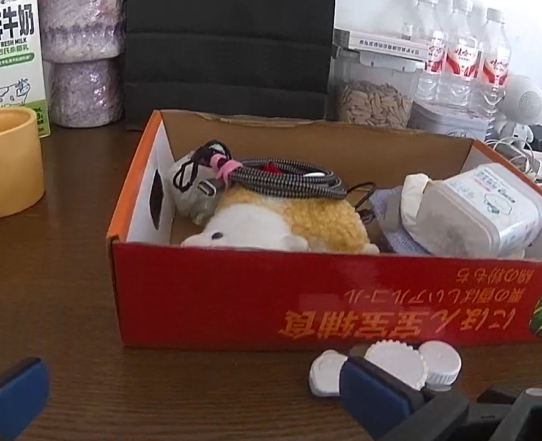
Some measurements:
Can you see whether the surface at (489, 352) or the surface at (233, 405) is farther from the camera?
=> the surface at (489, 352)
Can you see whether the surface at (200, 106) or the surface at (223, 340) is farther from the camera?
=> the surface at (200, 106)
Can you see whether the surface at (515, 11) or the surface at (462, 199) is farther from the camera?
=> the surface at (515, 11)
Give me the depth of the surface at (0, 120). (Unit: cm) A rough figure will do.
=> 37 centimetres
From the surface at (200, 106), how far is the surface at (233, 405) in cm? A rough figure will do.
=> 42 centimetres
